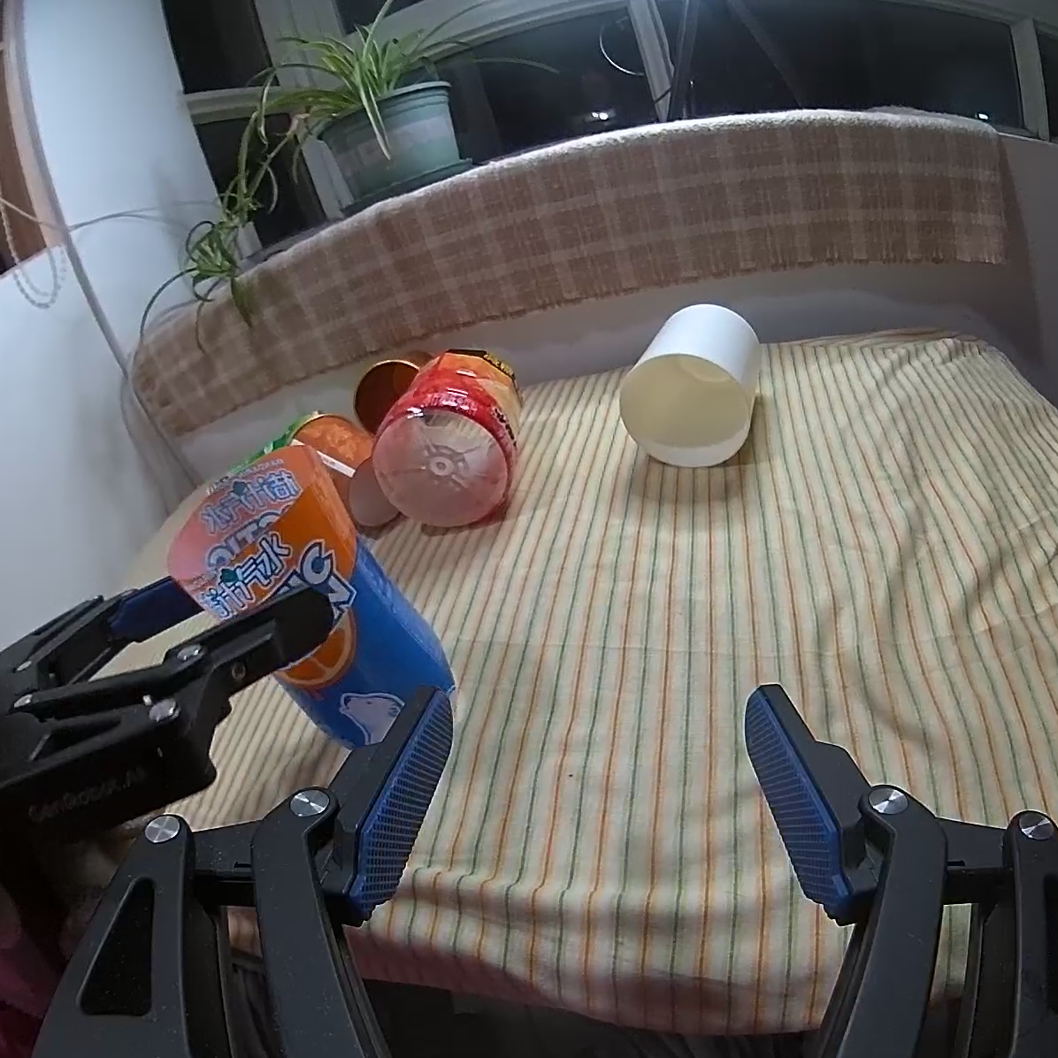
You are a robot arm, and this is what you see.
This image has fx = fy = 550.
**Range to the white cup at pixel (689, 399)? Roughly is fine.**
28 cm

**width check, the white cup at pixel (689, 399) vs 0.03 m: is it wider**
Yes

